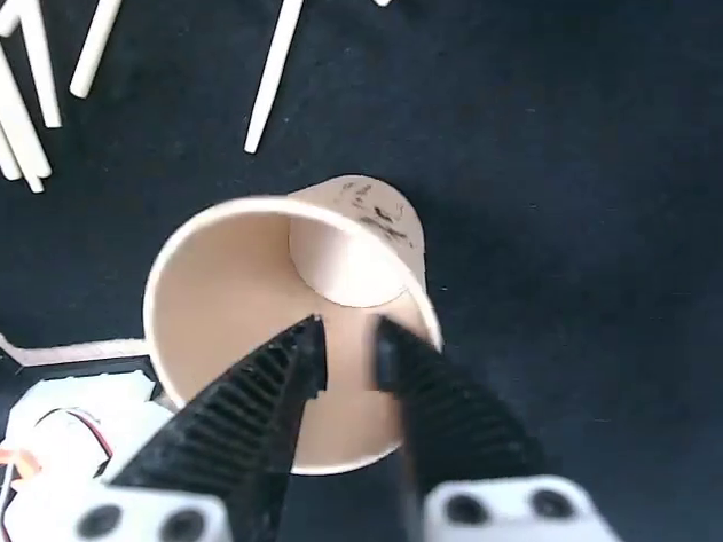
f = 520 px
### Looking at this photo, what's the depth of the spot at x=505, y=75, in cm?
The camera is separated from the spot at x=505, y=75 by 18.7cm.

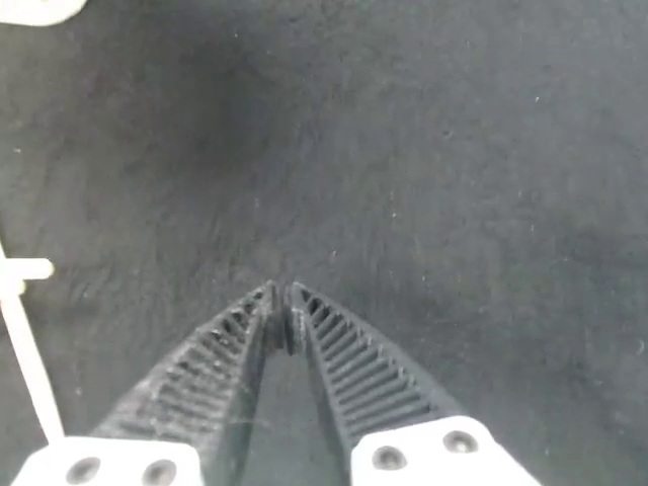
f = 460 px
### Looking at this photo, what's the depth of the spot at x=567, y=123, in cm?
The camera is separated from the spot at x=567, y=123 by 19.4cm.

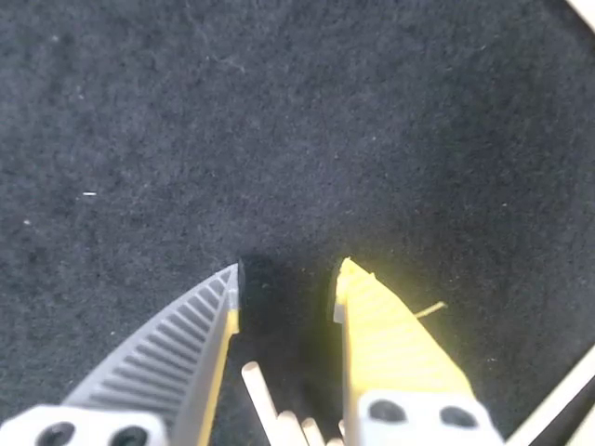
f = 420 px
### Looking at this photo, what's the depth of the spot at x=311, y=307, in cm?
The camera is separated from the spot at x=311, y=307 by 12.9cm.

